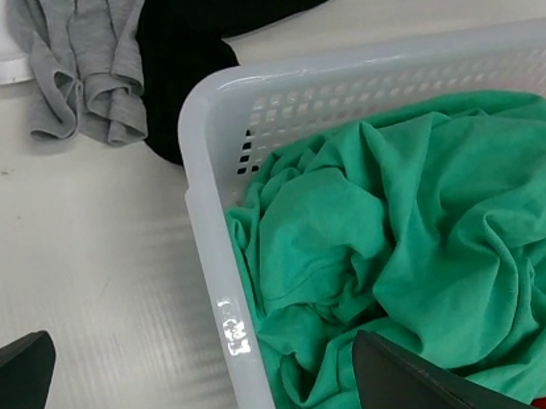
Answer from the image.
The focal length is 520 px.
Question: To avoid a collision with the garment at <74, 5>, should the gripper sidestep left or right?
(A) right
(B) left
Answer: A

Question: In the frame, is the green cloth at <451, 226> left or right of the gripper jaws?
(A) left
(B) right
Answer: B

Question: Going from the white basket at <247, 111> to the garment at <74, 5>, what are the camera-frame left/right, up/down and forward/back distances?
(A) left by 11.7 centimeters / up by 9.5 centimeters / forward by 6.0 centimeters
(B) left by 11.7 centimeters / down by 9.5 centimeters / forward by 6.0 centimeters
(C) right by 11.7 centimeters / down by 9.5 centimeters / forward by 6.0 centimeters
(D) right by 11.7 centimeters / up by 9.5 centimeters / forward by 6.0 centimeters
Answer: A

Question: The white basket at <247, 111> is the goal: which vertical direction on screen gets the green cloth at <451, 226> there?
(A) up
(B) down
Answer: A

